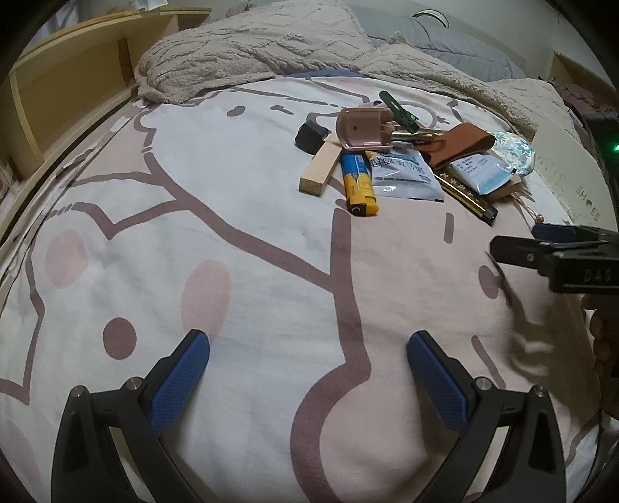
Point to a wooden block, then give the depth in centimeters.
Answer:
(320, 170), 17.0 centimeters

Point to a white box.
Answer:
[573, 173]

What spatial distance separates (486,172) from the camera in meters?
0.17

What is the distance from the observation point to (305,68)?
0.40 meters

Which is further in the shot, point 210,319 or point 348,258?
point 348,258

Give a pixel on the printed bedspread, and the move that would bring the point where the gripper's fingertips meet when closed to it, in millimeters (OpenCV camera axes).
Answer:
(247,271), offset (-31, -32, -7)

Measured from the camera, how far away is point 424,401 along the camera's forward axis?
0.291 ft

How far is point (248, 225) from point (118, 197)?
12.3cm

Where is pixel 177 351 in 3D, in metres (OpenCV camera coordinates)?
(-0.053, 0.035, 0.082)

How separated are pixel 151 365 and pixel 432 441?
0.14 m

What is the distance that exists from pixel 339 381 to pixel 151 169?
0.710 ft

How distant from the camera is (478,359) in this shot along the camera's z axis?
9.9 centimetres

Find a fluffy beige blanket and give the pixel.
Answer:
(252, 50)

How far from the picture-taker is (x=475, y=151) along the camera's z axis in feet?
0.60

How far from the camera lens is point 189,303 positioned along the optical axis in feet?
0.36

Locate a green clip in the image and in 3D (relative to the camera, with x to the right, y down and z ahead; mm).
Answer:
[398,110], at (84, -144, 175)

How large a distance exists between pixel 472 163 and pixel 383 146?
0.10m

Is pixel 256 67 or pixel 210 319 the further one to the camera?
pixel 256 67

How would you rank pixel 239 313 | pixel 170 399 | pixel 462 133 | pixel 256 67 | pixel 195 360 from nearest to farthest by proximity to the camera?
pixel 170 399, pixel 195 360, pixel 239 313, pixel 462 133, pixel 256 67

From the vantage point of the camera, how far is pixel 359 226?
0.500 feet

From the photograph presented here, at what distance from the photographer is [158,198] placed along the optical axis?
14.7cm

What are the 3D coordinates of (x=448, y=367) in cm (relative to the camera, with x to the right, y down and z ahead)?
(5.4, 3.9, 7.4)
